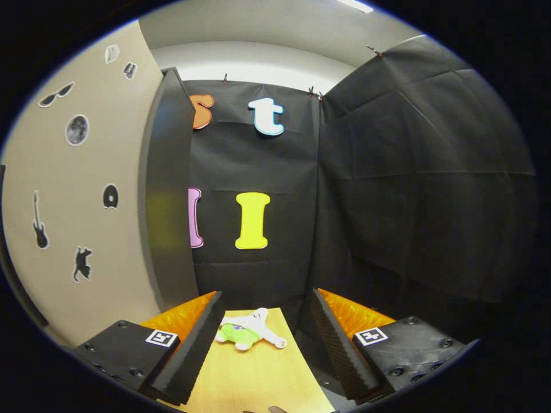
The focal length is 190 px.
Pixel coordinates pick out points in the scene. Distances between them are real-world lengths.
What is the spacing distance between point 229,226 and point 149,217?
0.54 m

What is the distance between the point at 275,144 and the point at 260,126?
0.13 m

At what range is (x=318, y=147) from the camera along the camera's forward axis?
3.181 ft

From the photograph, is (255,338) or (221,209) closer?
(255,338)

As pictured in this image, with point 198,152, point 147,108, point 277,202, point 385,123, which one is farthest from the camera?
point 277,202

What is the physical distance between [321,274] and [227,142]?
34.46 inches

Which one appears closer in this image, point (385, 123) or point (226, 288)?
point (385, 123)

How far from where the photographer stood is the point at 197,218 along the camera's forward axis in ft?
2.50

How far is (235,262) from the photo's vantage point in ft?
2.76

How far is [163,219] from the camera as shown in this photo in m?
0.36

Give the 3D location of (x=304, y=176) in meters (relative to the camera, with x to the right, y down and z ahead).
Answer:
(0.152, -0.174, 0.937)

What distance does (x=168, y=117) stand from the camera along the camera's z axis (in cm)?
32.8

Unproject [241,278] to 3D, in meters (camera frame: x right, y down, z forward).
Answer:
(-0.170, 0.414, 0.855)

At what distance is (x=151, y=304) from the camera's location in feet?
0.84

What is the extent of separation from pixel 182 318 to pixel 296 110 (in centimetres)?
110.4

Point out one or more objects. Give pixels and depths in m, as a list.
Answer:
- open cabinet door (171, 198): 0.403 m
- small plush toy (249, 334): 0.417 m

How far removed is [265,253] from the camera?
892 mm

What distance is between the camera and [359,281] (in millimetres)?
624
